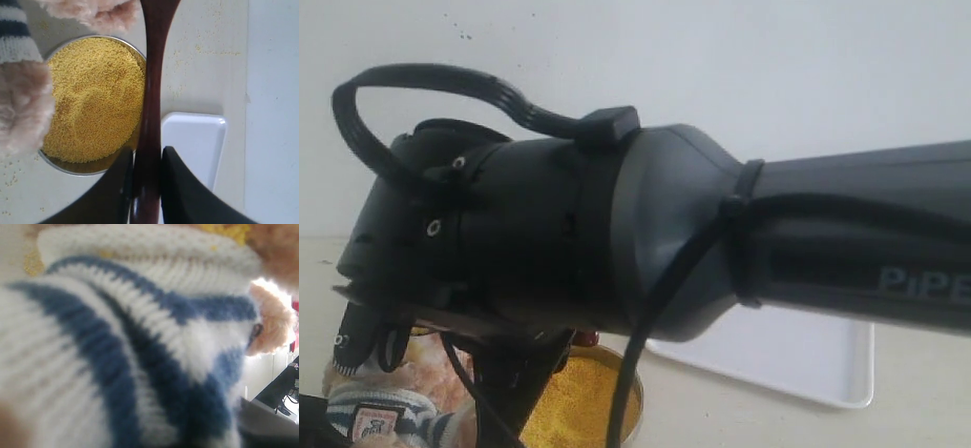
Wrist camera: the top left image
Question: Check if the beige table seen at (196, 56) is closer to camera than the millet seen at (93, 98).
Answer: No

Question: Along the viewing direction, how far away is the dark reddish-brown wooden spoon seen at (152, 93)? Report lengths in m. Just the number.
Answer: 0.106

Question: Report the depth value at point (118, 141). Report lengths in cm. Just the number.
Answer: 27.1

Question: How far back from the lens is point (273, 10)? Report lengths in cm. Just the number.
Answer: 43.8

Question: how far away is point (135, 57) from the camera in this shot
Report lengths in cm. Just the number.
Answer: 25.5

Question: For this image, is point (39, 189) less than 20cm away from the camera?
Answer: No

